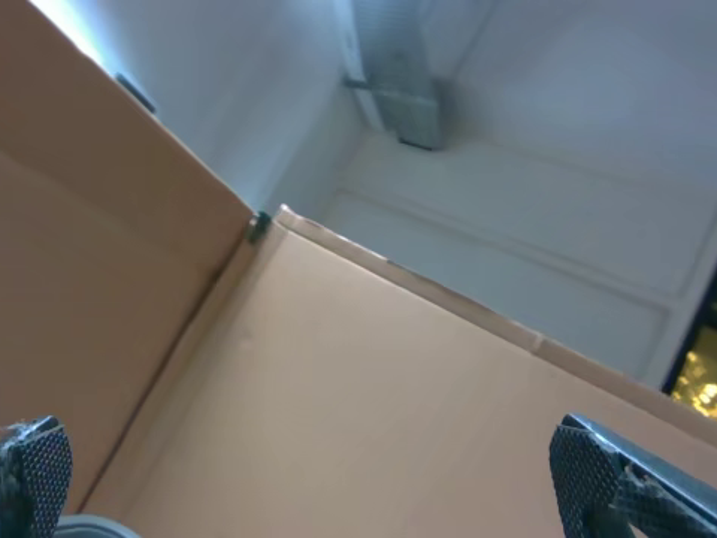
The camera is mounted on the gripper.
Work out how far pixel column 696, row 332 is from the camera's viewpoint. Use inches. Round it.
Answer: Close to 89 inches.
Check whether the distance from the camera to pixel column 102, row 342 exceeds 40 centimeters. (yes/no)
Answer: Yes
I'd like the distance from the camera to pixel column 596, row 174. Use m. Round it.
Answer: Close to 2.63 meters.
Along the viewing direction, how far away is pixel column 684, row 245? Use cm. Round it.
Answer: It's roughly 239 centimeters from the lens.
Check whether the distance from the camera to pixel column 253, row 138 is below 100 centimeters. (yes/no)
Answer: No
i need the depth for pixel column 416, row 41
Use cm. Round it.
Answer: I'd say 231 centimeters.
